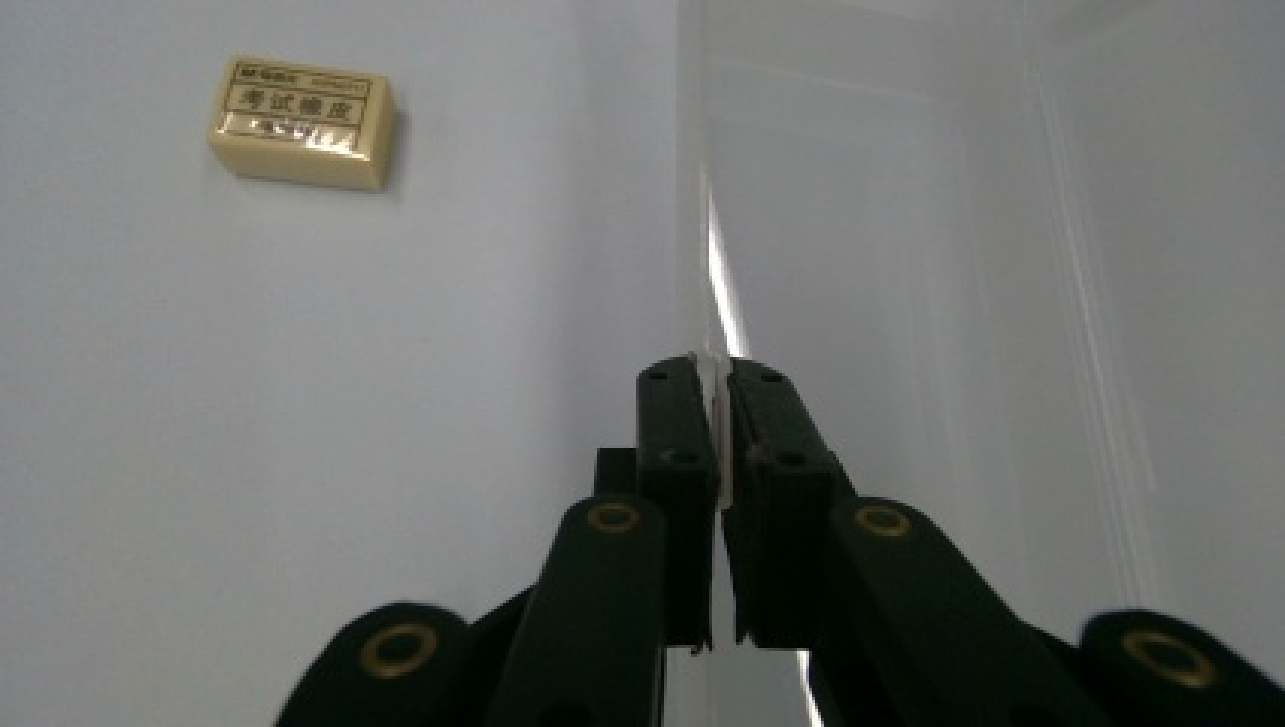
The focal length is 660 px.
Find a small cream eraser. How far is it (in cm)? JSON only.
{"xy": [301, 128], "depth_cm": 13.7}
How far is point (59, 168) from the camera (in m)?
0.14
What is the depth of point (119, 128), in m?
0.14
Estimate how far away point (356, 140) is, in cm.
13.8
